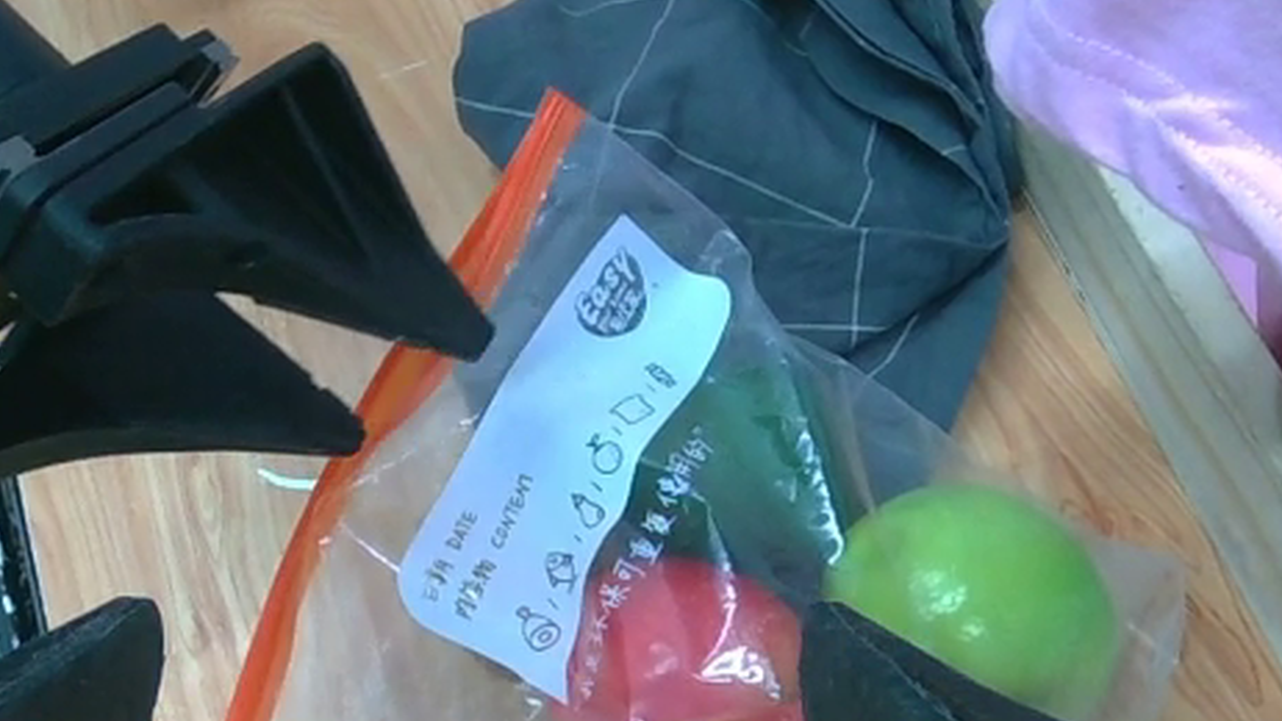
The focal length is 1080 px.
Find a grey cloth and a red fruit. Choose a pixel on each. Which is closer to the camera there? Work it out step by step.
Grey cloth: pixel (747, 4), depth ≈ 41.7 cm
Red fruit: pixel (700, 647), depth ≈ 28.6 cm
Depths: 28.6 < 41.7
Closer: red fruit
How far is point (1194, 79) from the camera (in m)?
0.18
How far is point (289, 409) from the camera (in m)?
0.29
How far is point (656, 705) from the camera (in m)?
0.28
